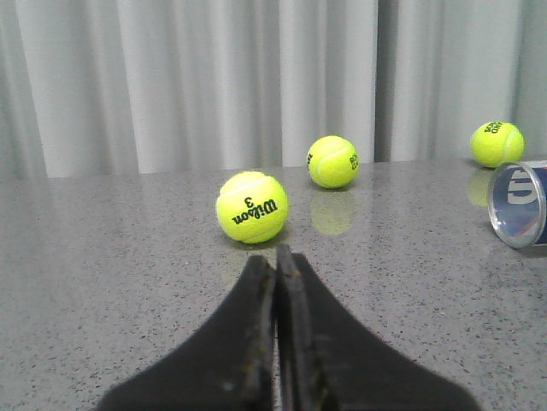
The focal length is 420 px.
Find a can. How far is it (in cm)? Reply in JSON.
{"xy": [517, 187], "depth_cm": 37.9}
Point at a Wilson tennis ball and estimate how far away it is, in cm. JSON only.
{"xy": [497, 141], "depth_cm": 57.4}
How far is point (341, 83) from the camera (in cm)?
65.4
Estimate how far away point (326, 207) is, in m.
0.484
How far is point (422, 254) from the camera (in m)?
0.363
